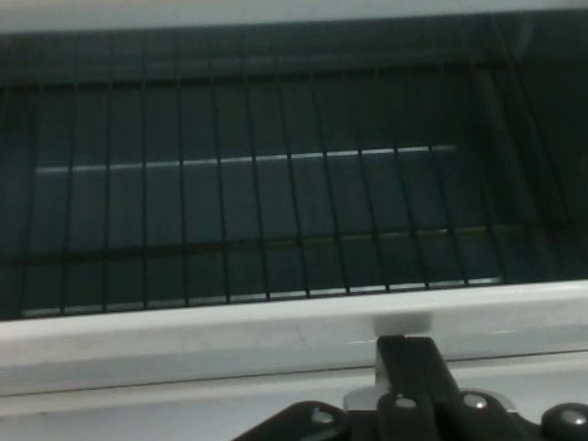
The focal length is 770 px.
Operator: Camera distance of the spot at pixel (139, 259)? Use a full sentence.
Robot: The depth of the spot at pixel (139, 259) is 437 mm.
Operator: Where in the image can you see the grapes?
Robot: I'd need a view that shows the grapes, and this one doesn't.
